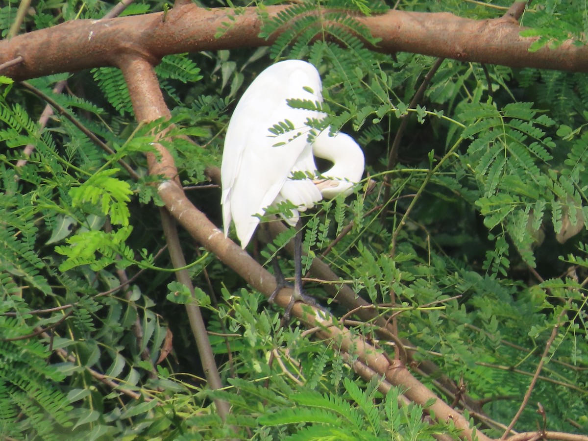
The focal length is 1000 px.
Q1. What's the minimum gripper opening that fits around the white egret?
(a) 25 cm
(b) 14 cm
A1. a

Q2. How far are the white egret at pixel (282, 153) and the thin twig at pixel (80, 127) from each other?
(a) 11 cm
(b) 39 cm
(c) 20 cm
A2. b

